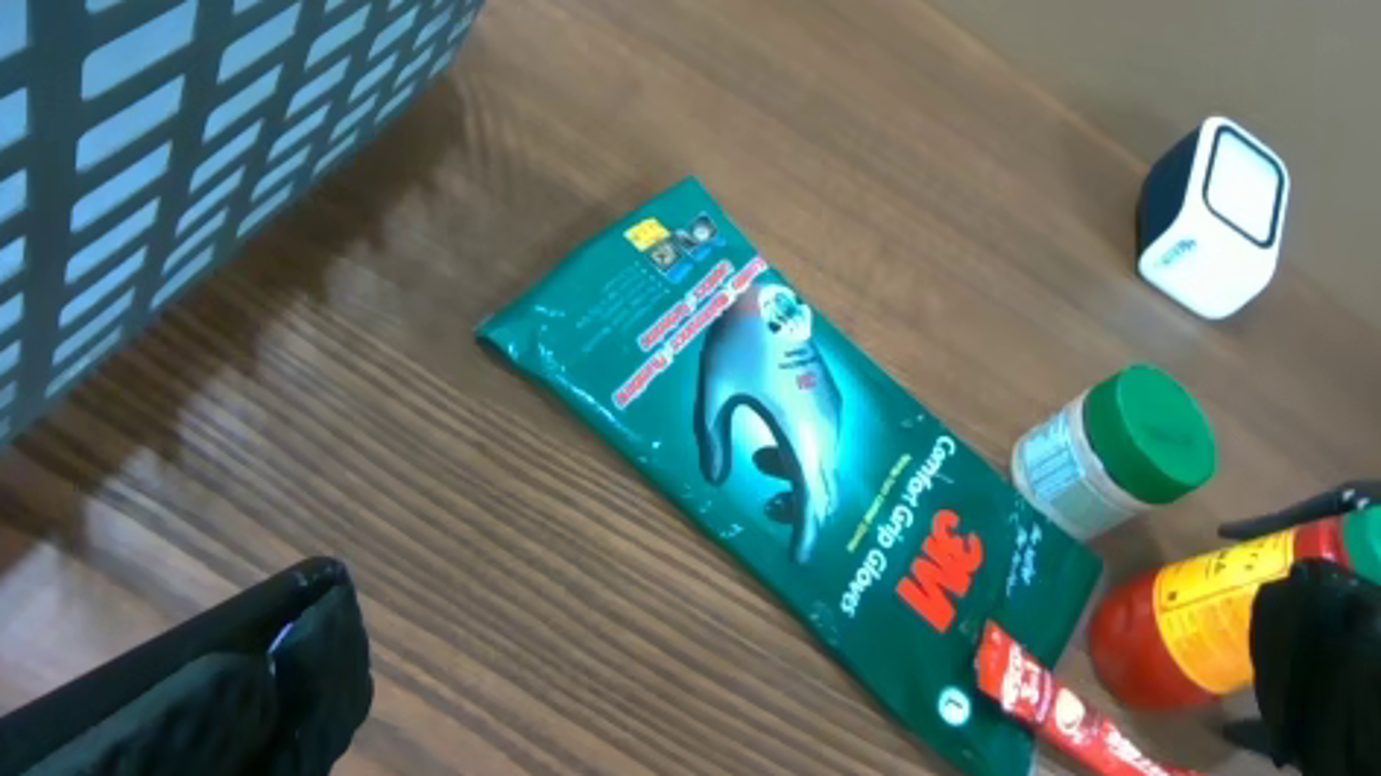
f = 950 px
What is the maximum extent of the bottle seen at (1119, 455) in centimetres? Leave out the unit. 9.4
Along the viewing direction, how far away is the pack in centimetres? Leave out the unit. 41.4
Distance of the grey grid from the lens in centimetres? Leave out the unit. 22.4
